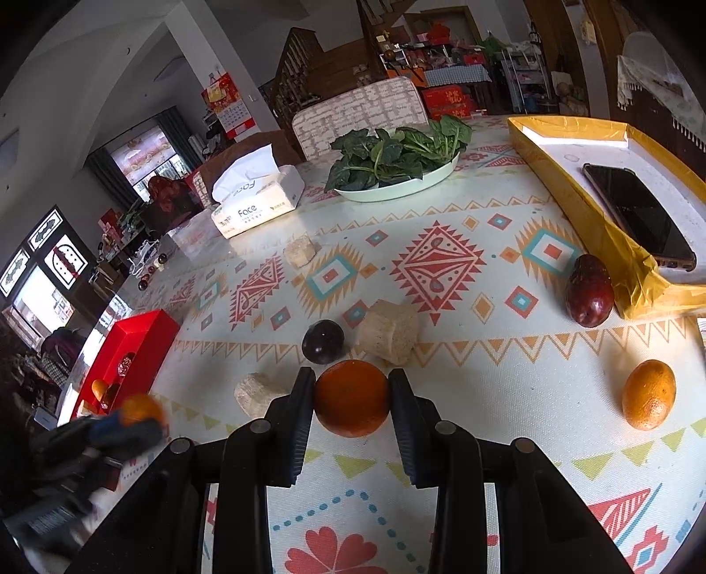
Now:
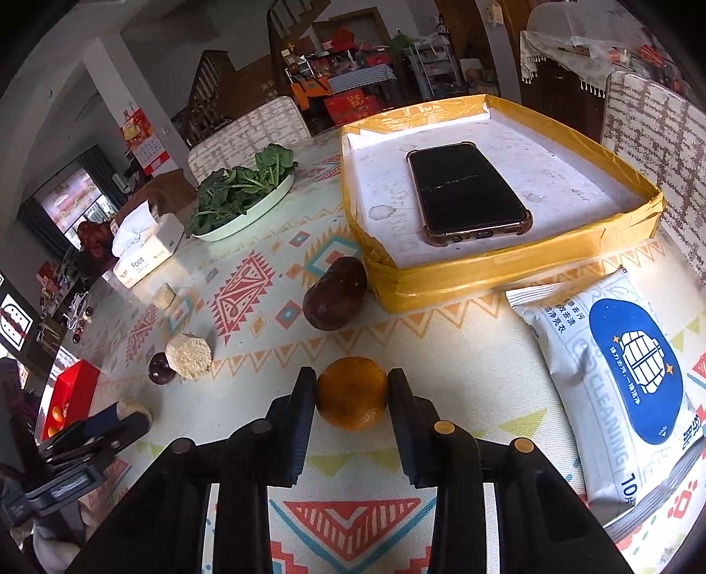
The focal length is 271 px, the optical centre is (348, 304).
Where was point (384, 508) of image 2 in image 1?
[628, 503]
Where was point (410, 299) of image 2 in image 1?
[652, 310]
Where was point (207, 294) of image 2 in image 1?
[378, 258]
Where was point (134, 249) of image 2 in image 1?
[244, 195]
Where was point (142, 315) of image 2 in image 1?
[256, 270]
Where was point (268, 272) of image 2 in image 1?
[474, 249]
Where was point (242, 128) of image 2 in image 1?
[357, 100]
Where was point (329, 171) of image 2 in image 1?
[496, 160]
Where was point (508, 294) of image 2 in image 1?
[697, 320]
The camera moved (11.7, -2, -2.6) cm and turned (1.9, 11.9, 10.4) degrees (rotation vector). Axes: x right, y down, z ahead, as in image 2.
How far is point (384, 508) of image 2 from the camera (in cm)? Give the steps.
Match in image 1: (628, 503)
Lens distortion: too large to triangulate
Depth ≈ 9.3 cm
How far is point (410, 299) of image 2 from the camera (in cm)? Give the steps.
Match in image 1: (652, 310)
Lens distortion: too large to triangulate
Depth ≈ 13.6 cm
